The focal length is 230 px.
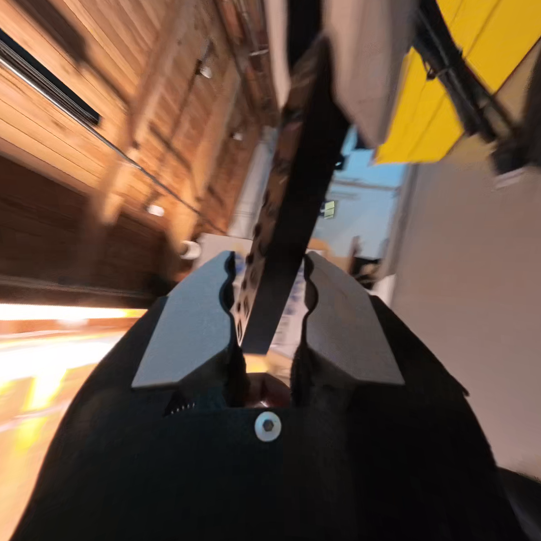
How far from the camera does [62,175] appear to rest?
7.035ft

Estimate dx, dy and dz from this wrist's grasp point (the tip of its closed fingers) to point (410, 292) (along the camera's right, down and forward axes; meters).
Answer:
(0.231, 0.047, 0.230)

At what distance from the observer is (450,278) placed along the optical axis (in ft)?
0.838

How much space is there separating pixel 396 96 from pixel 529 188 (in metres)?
0.182

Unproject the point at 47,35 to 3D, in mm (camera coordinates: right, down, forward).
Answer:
(-1814, -1910, 1848)

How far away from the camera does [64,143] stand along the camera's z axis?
2103mm

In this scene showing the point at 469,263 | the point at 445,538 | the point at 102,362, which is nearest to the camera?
the point at 445,538

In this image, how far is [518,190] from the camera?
0.600ft

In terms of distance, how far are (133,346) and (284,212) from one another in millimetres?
82

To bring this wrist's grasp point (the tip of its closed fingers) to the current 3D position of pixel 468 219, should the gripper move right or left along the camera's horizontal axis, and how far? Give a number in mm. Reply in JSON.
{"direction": "right", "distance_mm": 218}

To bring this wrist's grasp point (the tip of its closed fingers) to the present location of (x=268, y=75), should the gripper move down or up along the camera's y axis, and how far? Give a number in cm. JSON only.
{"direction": "up", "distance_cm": 385.6}

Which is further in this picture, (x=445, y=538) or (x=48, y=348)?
(x=48, y=348)

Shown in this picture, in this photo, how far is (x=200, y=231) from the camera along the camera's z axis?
439.1 cm

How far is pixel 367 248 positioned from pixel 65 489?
5.108 meters

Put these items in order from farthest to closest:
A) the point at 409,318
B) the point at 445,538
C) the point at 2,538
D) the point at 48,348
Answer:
the point at 2,538 > the point at 48,348 > the point at 409,318 > the point at 445,538

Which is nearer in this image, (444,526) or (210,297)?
(444,526)

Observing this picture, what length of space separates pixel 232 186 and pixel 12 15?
3474 millimetres

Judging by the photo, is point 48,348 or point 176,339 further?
point 48,348

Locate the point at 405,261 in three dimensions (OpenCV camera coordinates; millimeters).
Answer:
(265, -18, 444)

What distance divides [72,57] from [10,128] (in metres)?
0.875

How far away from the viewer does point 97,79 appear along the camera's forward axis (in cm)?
224.1

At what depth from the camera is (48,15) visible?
1.827 meters

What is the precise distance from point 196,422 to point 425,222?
458 millimetres

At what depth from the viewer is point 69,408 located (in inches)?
2.23

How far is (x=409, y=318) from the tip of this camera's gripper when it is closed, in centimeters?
30.4

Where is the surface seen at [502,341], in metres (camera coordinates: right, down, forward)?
(0.164, 0.051, 0.161)

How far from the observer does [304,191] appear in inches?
4.15
